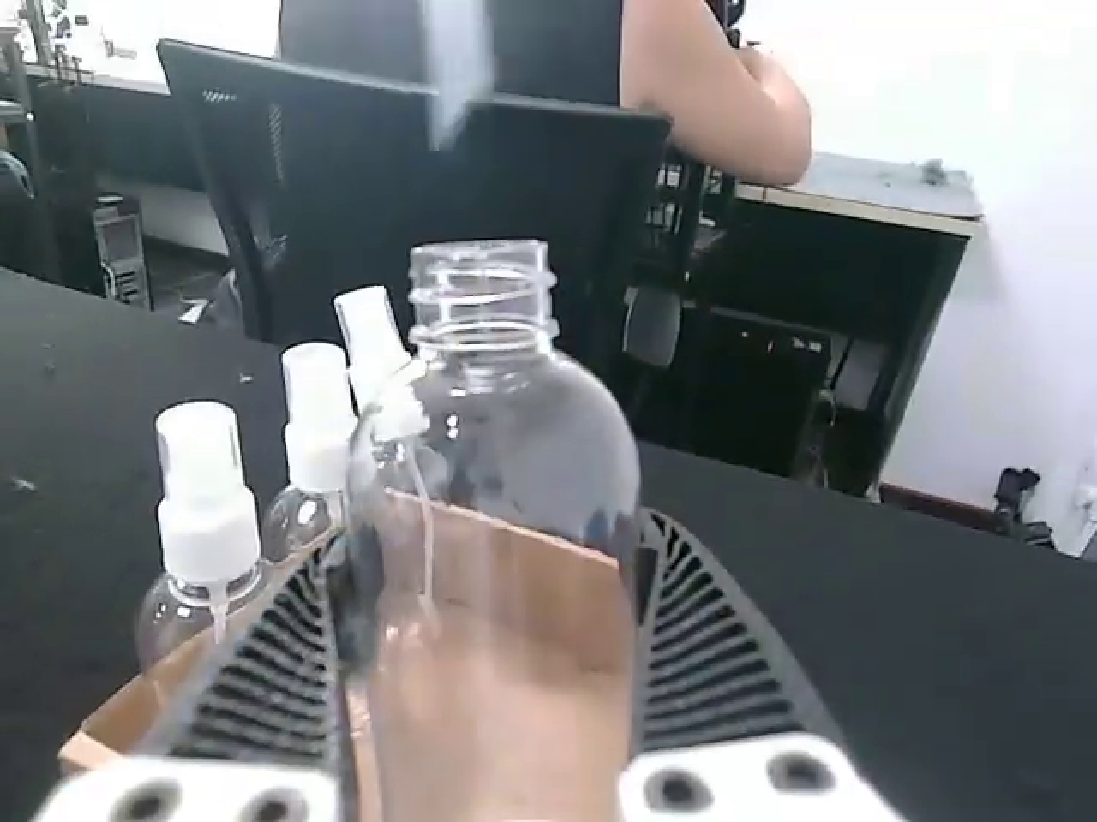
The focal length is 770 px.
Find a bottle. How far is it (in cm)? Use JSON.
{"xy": [208, 586], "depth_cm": 19.3}
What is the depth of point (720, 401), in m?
1.643
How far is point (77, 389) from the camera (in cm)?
48.8
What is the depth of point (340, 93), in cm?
74.5
